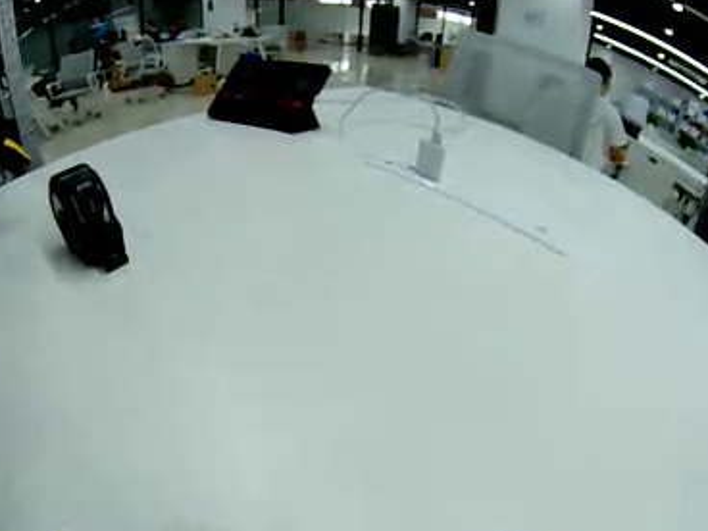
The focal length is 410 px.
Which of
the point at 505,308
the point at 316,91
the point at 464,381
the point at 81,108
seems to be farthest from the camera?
the point at 81,108

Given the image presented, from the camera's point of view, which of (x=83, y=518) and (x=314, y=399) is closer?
(x=83, y=518)

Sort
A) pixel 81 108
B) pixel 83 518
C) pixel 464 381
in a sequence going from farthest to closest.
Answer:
pixel 81 108, pixel 464 381, pixel 83 518

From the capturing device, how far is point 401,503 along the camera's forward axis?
0.190m

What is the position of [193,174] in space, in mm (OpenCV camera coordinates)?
(-202, -125, 494)

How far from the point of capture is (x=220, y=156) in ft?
1.811

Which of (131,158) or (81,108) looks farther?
(81,108)

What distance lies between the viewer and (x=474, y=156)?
27.31 inches

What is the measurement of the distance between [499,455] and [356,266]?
0.653 ft

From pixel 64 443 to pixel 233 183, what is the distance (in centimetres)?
36.0

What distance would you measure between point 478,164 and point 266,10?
549.4 centimetres

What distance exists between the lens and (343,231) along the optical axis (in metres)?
0.406

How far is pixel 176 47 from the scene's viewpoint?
3.700 meters

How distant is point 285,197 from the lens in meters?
0.457

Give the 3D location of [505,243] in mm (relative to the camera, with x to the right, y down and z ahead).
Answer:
(172, -30, 443)

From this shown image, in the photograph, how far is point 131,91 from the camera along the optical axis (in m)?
3.750

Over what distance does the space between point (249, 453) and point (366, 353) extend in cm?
10.9

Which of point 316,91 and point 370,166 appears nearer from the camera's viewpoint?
point 370,166

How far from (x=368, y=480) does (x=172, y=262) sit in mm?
248

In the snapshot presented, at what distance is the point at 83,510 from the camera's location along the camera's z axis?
150mm

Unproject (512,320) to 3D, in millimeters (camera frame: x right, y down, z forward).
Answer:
(138, 42, 333)

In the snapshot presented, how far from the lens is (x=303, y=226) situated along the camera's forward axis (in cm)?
40.6

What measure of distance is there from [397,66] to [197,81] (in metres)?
2.549
